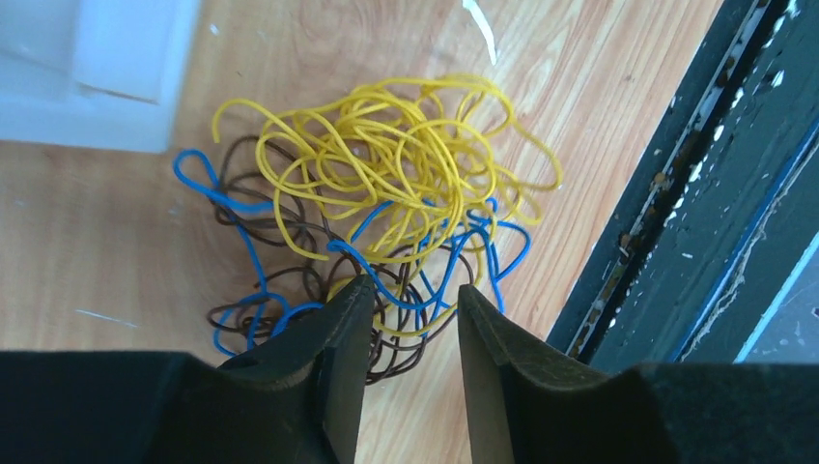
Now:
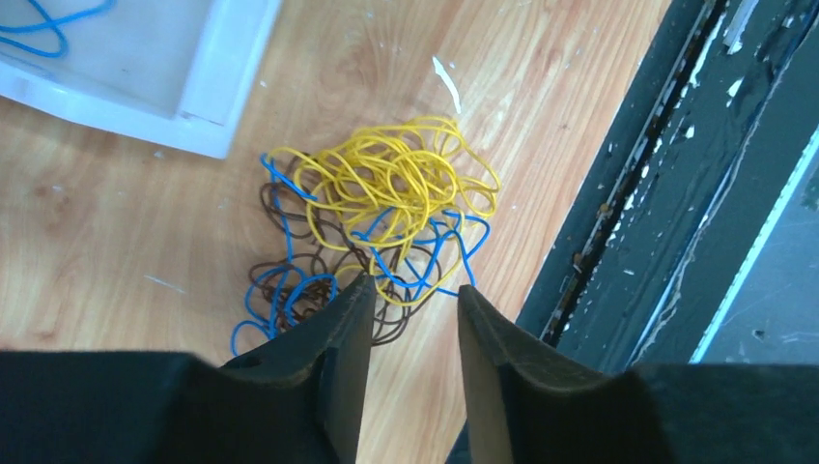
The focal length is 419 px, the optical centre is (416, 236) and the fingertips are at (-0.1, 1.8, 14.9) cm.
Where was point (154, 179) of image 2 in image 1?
[66, 178]
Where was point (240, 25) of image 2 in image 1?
out of view
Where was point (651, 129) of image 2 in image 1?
[724, 75]
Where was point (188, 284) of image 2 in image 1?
[141, 316]
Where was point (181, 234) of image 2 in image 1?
[119, 251]
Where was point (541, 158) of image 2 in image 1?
[597, 121]
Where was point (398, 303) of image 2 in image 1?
[411, 330]
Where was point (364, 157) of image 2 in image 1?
[362, 127]
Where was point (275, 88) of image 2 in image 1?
[234, 35]
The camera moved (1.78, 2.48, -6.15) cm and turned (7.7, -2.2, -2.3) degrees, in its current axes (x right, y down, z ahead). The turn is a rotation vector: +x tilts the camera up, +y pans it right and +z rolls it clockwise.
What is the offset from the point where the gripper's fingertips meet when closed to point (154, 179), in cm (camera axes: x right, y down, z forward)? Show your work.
Same point in image 1: (66, 178)
Lens distortion: small
Corrected for the turn = (66, 178) rotated by (-7.7, 2.2, 2.3) degrees = (98, 222)
Parallax in x = 98 - 154 = -56 px
Pixels from centre = 98 - 416 = -318 px
Depth = (focal length · move right - pixels from centre · move ahead) / parallax = (419 · 1.78 - (-318) · (-6.15)) / (-56) = (745.82 - 1955.7) / (-56) = -1209.88 / (-56) = 21.6 cm
Right of the camera ≈ -13.7 cm
Down from the camera ≈ -3.0 cm
Offset = (right, down, depth) - fingertips = (-13.7, -3.0, 21.6) - (-0.1, 1.8, 14.9) = (-13.6, -4.8, 6.7) cm
Would closing now pinch that exact spot? no
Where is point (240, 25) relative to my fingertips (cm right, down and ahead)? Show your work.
Same point in image 1: out of view, so can't triangulate
Depth ≈ 17.8 cm
Right of the camera ≈ -7.6 cm
Down from the camera ≈ -9.1 cm
Offset = (right, down, depth) - fingertips = (-7.6, -9.1, 17.8) - (-0.1, 1.8, 14.9) = (-7.5, -10.9, 2.9) cm
Would closing now pinch that exact spot? no
